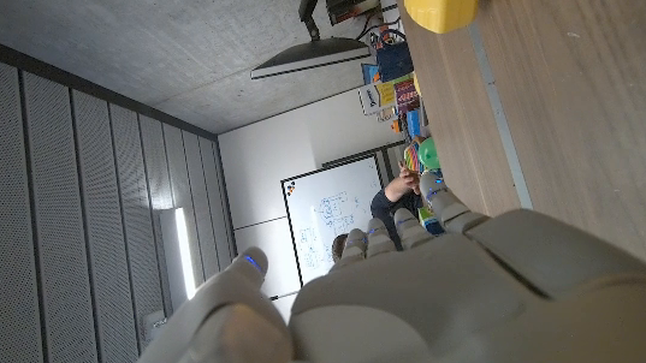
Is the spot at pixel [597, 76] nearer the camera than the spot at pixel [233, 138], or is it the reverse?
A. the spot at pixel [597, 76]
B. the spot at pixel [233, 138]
A
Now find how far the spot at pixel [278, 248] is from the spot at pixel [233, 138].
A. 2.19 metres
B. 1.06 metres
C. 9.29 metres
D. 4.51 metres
B
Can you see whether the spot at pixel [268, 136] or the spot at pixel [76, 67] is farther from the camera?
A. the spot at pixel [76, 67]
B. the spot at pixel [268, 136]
B
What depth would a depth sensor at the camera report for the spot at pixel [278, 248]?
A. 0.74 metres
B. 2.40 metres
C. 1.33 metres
B
